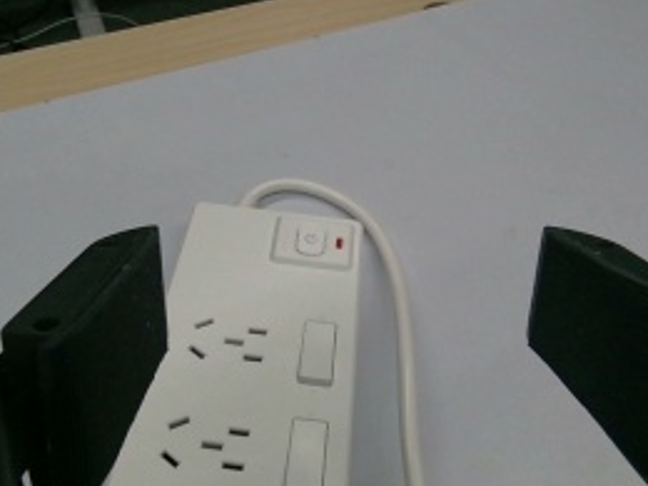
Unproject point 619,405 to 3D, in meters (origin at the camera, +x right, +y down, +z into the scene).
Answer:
(0.046, 0.026, 0.085)

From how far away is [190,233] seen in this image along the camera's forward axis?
262 millimetres

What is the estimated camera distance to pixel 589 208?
12.72 inches

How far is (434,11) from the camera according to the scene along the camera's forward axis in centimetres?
45.2

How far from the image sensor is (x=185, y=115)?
1.152 feet

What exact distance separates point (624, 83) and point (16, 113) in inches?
16.74

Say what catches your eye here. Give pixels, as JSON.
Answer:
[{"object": "white cord", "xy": [405, 335]}]

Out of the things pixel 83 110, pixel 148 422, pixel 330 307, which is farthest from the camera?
pixel 83 110

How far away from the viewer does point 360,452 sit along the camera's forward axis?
226 mm

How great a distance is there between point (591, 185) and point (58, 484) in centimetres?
33.7

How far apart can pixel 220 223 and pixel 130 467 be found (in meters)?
0.12

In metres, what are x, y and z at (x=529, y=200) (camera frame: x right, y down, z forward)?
(0.122, -0.025, 0.323)

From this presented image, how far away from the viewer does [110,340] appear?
8.0cm

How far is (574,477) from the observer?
0.741 ft

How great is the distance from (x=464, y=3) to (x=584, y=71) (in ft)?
0.39

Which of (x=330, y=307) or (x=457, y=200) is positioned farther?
(x=457, y=200)

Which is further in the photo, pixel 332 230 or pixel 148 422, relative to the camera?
pixel 332 230

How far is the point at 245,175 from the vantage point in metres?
0.32
